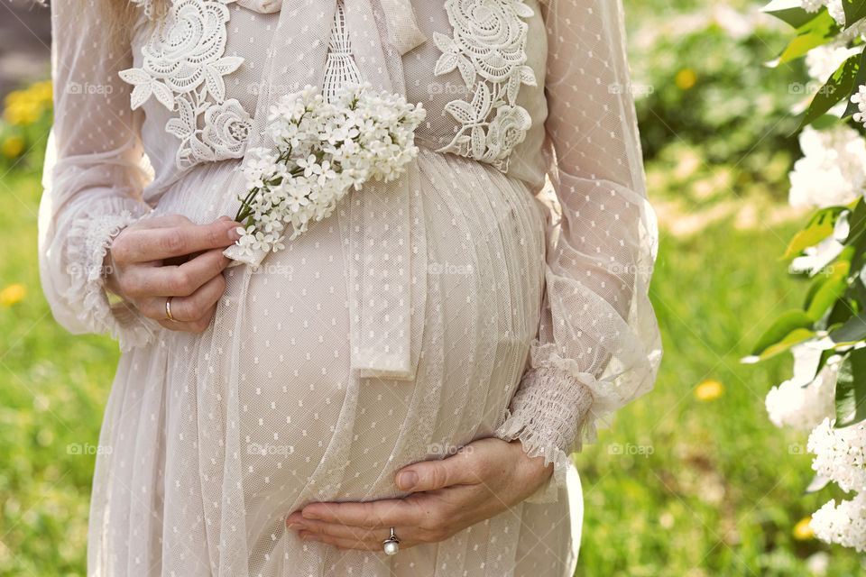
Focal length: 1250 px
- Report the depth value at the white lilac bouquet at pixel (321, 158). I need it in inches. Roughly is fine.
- Around 32 in
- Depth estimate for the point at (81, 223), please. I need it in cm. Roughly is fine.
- Around 87 cm
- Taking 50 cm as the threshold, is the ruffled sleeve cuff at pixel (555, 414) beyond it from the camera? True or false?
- True
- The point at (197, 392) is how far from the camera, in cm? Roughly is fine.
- Around 82 cm
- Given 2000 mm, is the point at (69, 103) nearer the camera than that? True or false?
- True
